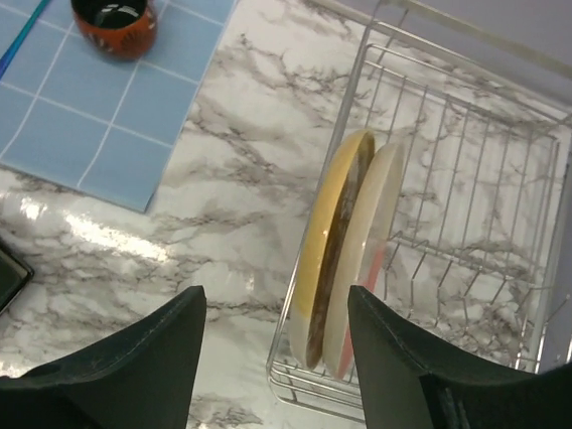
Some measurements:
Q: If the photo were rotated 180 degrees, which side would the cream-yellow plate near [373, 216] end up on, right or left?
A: Left
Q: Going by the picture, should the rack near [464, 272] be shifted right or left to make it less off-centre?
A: Left
